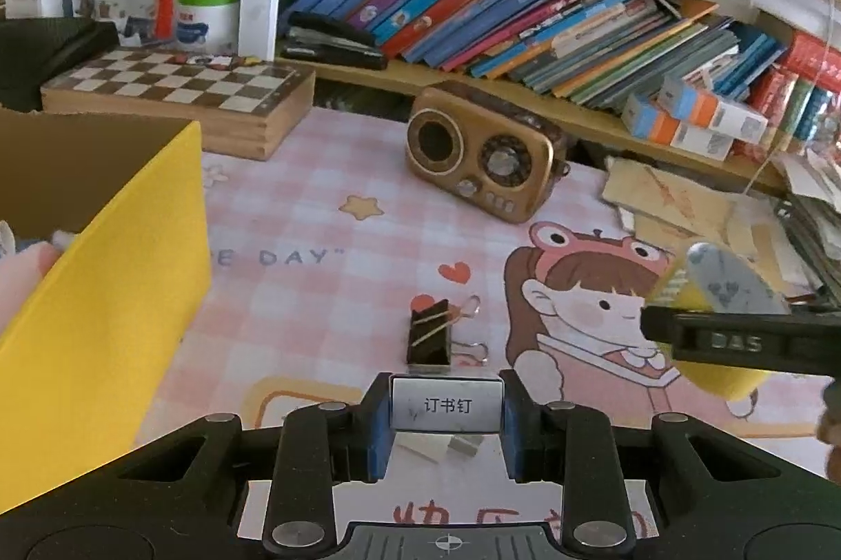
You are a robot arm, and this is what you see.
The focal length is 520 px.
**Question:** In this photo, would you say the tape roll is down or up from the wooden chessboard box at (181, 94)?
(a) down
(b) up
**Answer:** a

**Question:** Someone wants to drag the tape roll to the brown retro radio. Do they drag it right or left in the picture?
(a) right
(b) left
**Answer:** b

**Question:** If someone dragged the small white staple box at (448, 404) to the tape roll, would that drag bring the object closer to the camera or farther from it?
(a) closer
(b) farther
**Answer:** b

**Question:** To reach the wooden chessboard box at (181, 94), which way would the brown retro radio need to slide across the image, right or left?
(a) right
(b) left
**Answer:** b

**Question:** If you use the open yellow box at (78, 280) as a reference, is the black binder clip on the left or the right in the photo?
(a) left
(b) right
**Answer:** b

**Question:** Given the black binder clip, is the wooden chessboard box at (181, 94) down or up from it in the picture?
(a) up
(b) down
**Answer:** a

